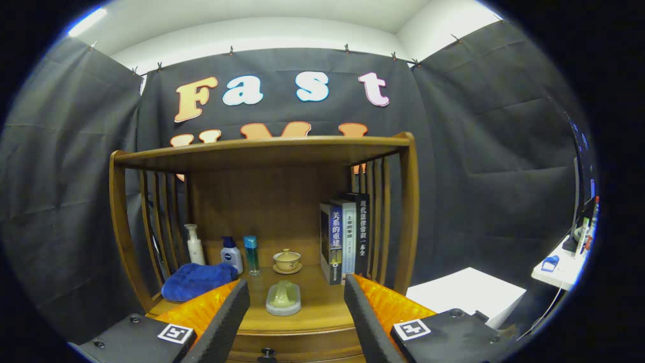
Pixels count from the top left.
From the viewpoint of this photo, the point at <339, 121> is 115.6 cm away.
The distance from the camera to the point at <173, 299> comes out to 30.5 cm.
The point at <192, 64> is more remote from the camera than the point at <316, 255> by 35.9 cm.
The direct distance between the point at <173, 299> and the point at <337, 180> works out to 62.5 cm.
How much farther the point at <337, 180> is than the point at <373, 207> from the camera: 19.5 cm.
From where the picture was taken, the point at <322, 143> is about 33.4 cm away.
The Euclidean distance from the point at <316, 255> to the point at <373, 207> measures 31.4 cm.
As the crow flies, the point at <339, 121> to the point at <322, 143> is 89.0 cm.
